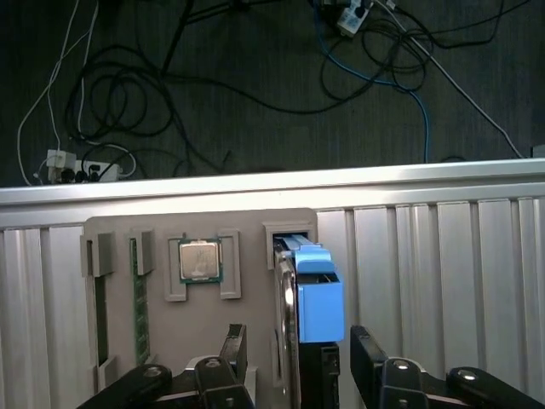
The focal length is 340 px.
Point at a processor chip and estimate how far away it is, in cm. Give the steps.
Position in the image: (199, 255)
Opposite edges: (199, 239), (201, 282)
Size in the image = sqrt((201 - 199)^2 + (282 - 239)^2) = 43 px
Physical size ≈ 3.7 cm
Distance = focal length * physical size / size in the image = 340 * 3.7 / 43 = 29.3 cm
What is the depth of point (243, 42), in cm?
114.4
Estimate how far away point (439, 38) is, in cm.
115.7
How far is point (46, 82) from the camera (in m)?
1.137
